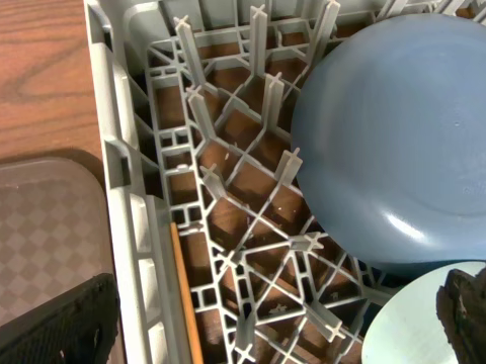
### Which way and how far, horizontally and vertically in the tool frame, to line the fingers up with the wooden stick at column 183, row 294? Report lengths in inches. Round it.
3 inches to the left, 4 inches down

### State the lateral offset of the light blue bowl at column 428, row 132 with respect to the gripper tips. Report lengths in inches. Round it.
4 inches to the right

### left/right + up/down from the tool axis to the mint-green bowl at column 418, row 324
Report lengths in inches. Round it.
3 inches to the right, 3 inches down

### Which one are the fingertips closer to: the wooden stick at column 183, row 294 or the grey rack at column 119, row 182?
the grey rack

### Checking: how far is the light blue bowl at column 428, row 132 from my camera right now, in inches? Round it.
roughly 8 inches

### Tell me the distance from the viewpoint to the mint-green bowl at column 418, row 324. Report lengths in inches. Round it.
roughly 7 inches

